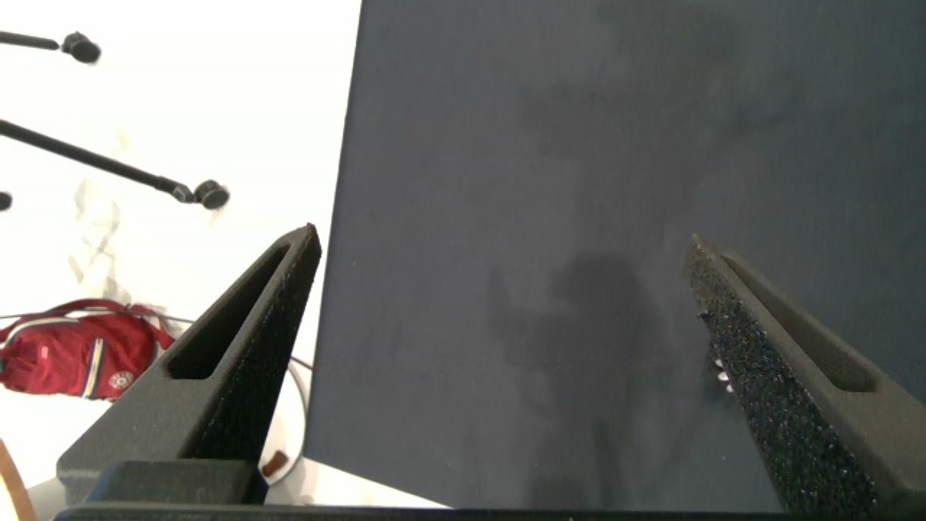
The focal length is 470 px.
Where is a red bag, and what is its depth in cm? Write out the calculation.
Position in the image: (81, 356)
Edges: (86, 300), (86, 397)
Size in the image = 397 − 300 = 97 px
True size ≈ 30.8 cm
Depth = focal length × true size / size in the image = 470 × 30.8 / 97 = 149.2 cm
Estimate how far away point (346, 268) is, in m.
0.436
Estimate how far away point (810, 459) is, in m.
0.078
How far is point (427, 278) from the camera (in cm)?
41.4
